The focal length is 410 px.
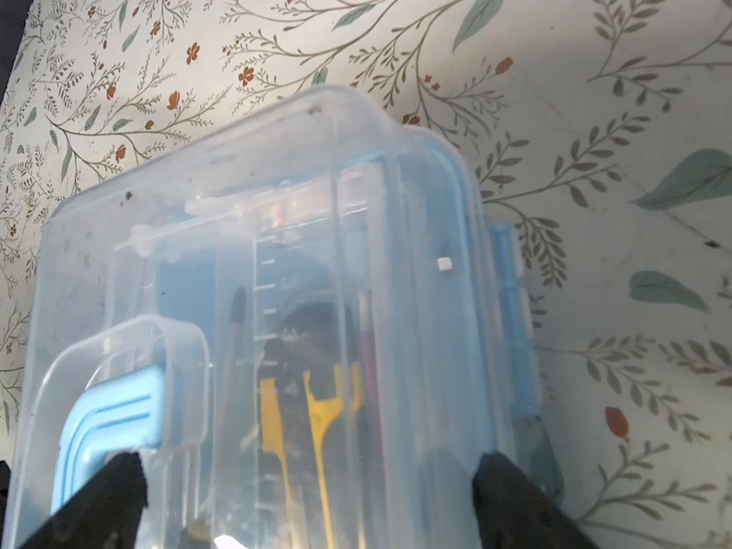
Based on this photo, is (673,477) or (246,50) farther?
(246,50)

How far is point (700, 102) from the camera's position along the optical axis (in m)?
0.169

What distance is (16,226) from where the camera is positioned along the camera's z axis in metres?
0.410

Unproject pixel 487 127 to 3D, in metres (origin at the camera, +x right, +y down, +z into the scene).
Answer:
(0.056, -0.067, 0.202)

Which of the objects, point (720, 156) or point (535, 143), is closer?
point (720, 156)

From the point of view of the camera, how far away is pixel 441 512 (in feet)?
0.325

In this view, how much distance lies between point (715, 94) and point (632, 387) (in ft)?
0.349

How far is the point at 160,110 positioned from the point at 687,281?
353 mm

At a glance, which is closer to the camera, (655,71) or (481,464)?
(481,464)

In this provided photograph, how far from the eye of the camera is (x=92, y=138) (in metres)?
0.363

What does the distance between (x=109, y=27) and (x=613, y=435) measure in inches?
19.99

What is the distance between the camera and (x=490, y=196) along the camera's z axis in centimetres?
19.7

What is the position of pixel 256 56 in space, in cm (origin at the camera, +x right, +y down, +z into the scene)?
(-8.0, -14.8, 27.8)

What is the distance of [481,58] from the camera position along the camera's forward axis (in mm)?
207

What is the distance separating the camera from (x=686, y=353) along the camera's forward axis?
163mm

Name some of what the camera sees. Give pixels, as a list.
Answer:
- clear lid (253, 185)

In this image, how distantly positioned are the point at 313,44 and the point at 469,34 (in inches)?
3.98

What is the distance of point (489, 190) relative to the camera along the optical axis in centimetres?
19.8
